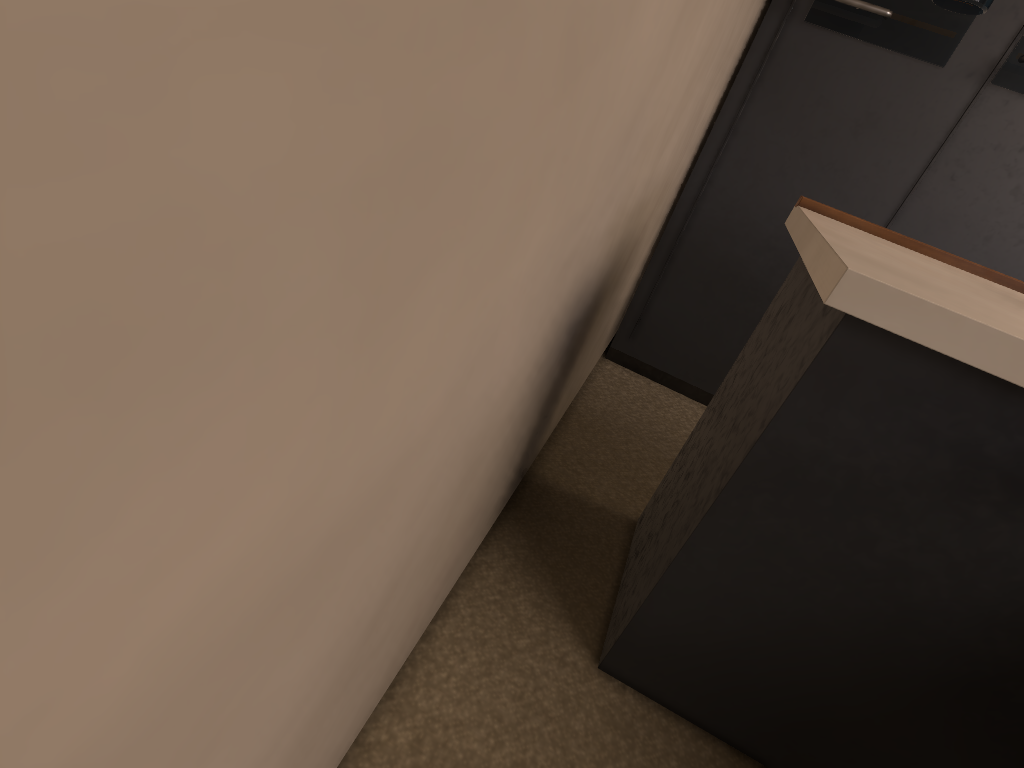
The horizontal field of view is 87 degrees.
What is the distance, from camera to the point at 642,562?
52.10 inches

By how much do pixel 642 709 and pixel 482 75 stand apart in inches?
51.08

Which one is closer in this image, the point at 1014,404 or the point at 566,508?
the point at 1014,404

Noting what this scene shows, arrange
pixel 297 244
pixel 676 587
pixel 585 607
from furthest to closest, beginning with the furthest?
pixel 585 607, pixel 676 587, pixel 297 244

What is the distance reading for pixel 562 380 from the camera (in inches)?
57.15

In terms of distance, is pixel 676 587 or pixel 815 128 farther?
pixel 815 128

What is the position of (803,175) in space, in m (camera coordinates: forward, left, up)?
(2.072, -1.116, 0.798)

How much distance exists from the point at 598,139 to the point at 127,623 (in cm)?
57.9

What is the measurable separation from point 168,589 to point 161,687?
75 millimetres

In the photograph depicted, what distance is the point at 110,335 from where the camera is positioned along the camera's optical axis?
0.158 metres

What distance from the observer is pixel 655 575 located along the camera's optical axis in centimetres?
112.8

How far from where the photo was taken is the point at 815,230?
933 millimetres

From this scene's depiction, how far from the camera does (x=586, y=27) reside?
40.2 cm

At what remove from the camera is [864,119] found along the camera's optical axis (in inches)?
76.39

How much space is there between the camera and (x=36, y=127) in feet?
0.389

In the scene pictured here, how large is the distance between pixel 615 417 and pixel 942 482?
1.415 m

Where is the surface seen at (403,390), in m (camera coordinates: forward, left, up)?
(0.397, 0.080, -0.005)

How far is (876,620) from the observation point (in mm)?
944

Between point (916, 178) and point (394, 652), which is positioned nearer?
point (394, 652)

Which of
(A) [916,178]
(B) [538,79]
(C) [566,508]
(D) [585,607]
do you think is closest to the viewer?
(B) [538,79]

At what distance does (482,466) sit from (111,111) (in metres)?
0.782

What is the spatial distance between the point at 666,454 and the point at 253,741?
1840mm

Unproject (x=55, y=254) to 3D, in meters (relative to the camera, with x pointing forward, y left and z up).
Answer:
(0.134, 0.113, 0.032)
